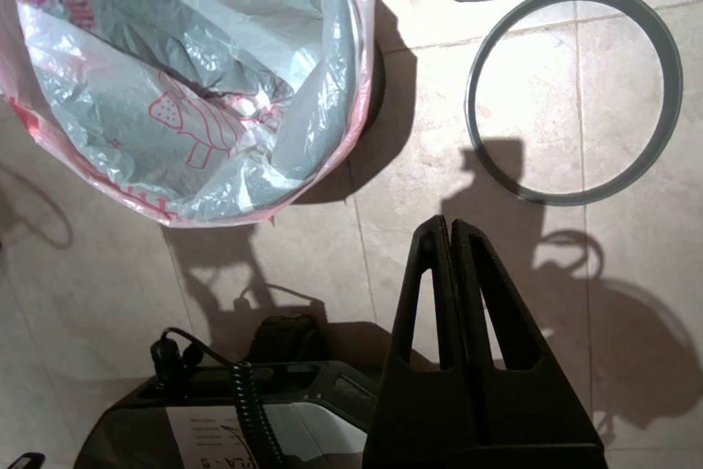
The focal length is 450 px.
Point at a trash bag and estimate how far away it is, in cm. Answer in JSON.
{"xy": [193, 99], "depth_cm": 43.2}
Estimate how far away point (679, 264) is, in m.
0.59
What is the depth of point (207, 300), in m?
0.70
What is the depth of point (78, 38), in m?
0.36
